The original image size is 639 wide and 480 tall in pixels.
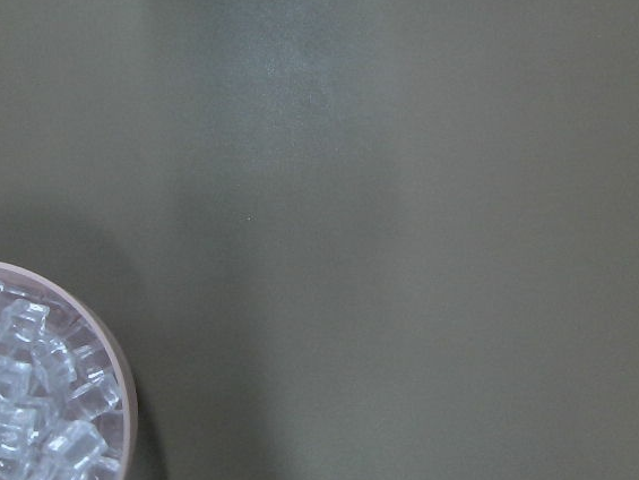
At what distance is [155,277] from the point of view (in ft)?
1.30

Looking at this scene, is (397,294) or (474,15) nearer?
(397,294)

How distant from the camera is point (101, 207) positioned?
40.3 centimetres

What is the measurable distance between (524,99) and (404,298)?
185 mm

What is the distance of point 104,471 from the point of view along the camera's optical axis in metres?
0.31

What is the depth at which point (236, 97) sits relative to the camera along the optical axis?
0.42m

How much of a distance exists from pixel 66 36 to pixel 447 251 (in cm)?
35.0

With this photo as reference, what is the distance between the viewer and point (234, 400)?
0.38m

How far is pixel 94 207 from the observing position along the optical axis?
0.40 metres

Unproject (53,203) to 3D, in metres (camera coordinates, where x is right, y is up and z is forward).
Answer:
(-0.207, 0.029, 0.403)

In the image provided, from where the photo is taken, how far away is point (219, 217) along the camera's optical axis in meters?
0.40

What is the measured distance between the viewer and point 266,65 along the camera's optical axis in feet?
1.38

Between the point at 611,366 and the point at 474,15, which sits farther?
the point at 474,15

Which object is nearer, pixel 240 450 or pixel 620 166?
pixel 240 450

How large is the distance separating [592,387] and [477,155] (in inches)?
7.59

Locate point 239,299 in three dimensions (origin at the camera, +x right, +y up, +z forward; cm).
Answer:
(-6.1, -4.5, 39.5)

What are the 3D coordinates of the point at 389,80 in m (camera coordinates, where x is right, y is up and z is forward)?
(0.056, 0.127, 0.420)

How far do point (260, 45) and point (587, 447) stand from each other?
39.4 centimetres

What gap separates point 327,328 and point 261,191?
117 mm

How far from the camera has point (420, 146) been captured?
41.3 cm

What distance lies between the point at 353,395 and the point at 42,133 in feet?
1.04
